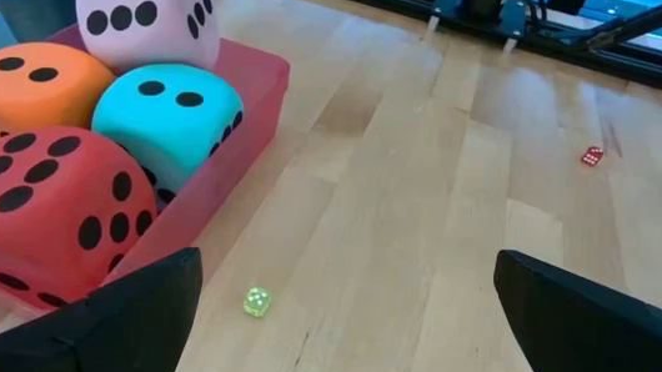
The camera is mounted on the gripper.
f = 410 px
Question: left or right: which way does the red die at (41, 211) go to reach the green die at (257, 298)?
Answer: Right

Question: Is the pink tray at (251, 69) offset from the gripper's forward axis by at most 5 cm?
Answer: No

Question: Which way across the photo must the green die at (257, 298) be dragged so that it reaches the orange die at (33, 86)? Answer right or left.
Answer: Left

